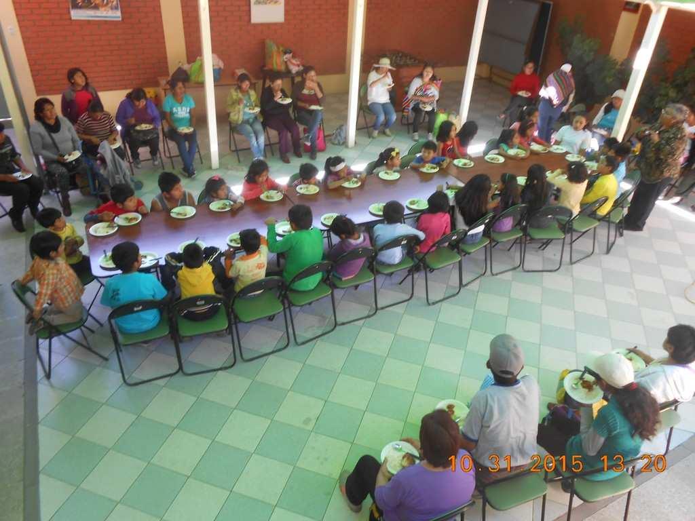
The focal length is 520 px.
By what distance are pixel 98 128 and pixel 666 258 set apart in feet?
25.5

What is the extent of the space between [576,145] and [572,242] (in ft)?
5.47

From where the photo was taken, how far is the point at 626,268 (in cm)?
653

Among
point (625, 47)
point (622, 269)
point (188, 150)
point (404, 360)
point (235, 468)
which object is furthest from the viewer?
point (625, 47)

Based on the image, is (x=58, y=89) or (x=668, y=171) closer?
(x=668, y=171)

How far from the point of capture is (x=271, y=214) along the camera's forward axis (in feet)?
17.9

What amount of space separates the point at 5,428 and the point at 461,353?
13.1 feet

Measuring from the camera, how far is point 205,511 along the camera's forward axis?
3678 millimetres

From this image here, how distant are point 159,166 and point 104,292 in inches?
174

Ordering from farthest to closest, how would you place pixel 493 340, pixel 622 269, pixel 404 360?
pixel 622 269, pixel 404 360, pixel 493 340

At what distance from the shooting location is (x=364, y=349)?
5125mm

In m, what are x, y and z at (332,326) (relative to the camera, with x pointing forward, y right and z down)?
(5.37, -0.15, 0.68)

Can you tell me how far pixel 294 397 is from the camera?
458cm

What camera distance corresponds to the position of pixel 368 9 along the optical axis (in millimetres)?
10945

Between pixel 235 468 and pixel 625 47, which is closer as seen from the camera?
pixel 235 468

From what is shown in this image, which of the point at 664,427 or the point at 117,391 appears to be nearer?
the point at 664,427

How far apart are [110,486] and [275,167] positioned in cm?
566

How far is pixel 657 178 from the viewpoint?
21.7 ft

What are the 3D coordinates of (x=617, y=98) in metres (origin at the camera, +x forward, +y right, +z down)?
(8.43, 4.35, -2.62)

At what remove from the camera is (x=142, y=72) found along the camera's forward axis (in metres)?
9.34

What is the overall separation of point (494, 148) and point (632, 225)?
218 cm

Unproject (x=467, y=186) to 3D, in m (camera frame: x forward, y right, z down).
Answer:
(5.64, 1.30, -0.79)

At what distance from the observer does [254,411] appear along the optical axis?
443cm
